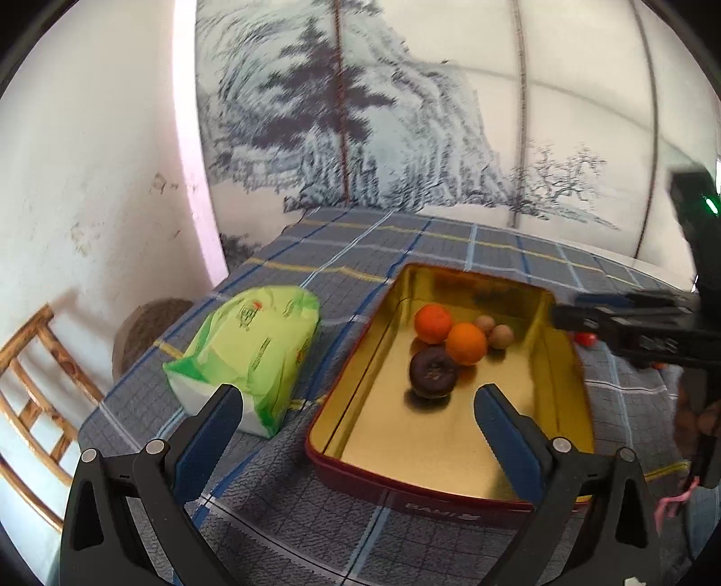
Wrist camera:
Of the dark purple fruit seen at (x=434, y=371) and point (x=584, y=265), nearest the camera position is the dark purple fruit seen at (x=434, y=371).
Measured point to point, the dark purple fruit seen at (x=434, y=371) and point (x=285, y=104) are 78.4cm apart.
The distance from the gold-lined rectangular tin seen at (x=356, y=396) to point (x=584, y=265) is 53.7cm.
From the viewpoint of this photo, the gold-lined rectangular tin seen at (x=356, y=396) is 21.8cm away.
